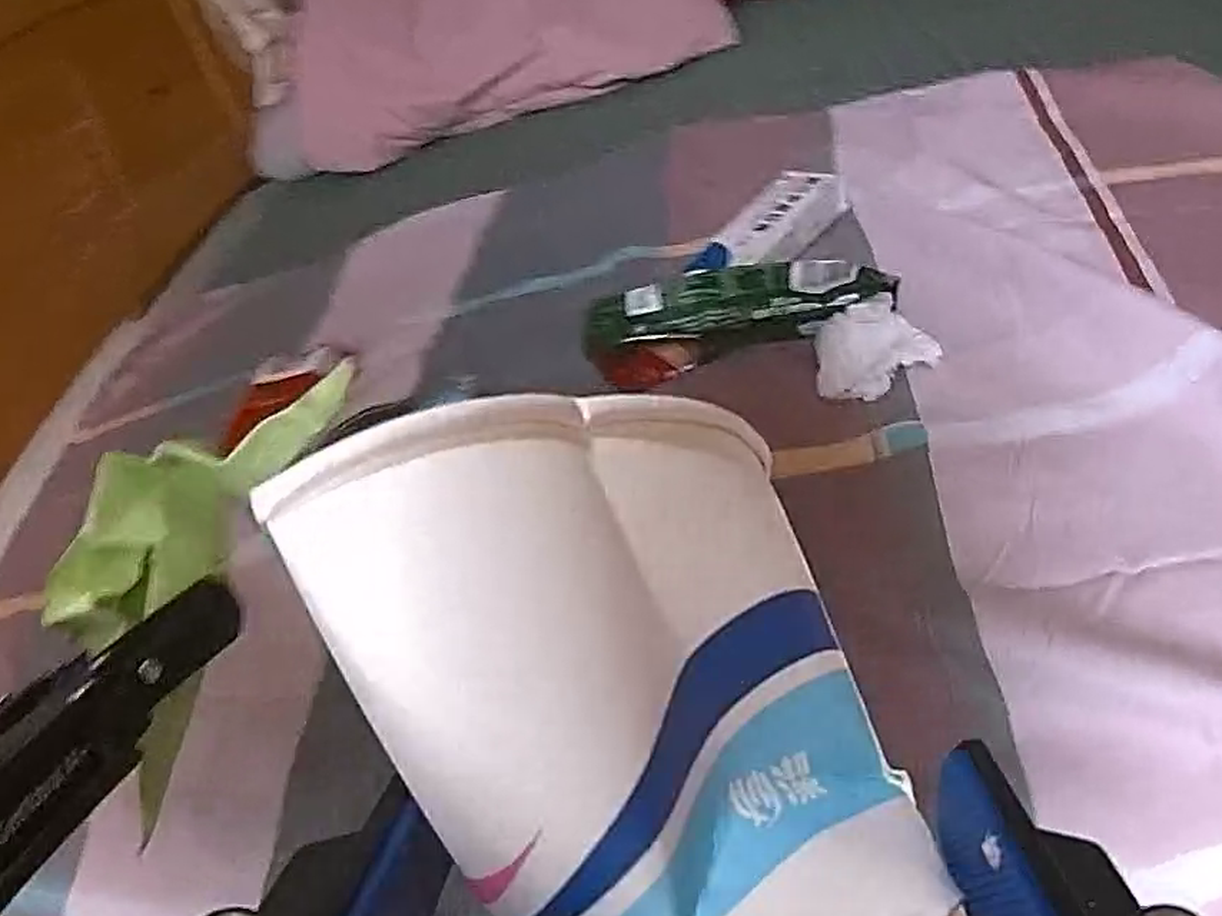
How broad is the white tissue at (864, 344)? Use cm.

It measures about 4.7 centimeters.

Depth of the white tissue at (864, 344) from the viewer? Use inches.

Maybe 13.9 inches.

